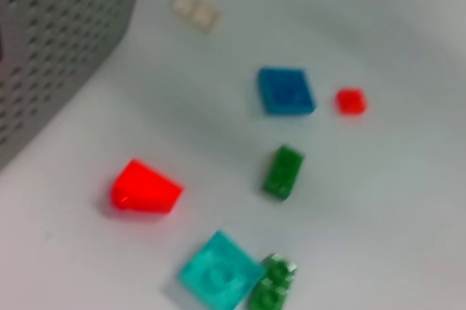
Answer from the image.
Which way must the small red block located at (139, 190) move to reach the green block located at (283, 174), left or right? -> Right.
To bring the blue block located at (220, 276) to the small red block located at (139, 190), is the motion to the right or to the left in the image? -> Left.
If the small red block located at (139, 190) is your reference, is the blue block located at (220, 276) up or down in this image? -> Down.
Is the 7.2 centimetres opening of the gripper too small for the blue block located at (220, 276)? -> No.
Compared with 4 centimetres, is the small red block located at (139, 190) narrower? -> Yes.
